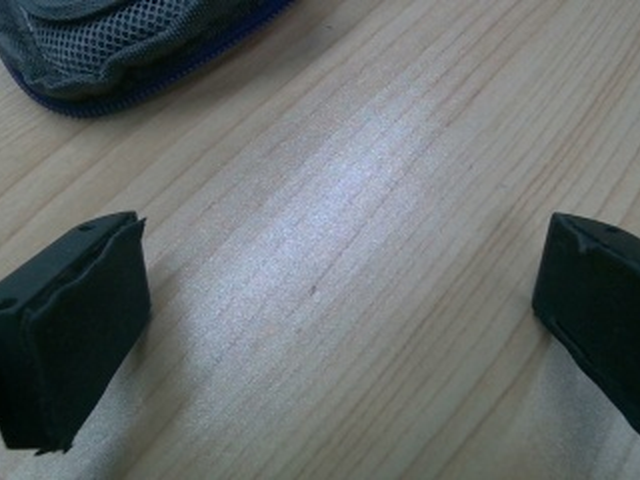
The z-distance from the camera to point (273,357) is 9.5 cm.
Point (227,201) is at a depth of 10.9 cm.
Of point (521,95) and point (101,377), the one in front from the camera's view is point (101,377).
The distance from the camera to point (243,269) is 10.3 cm.
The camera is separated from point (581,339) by 7.9 cm.
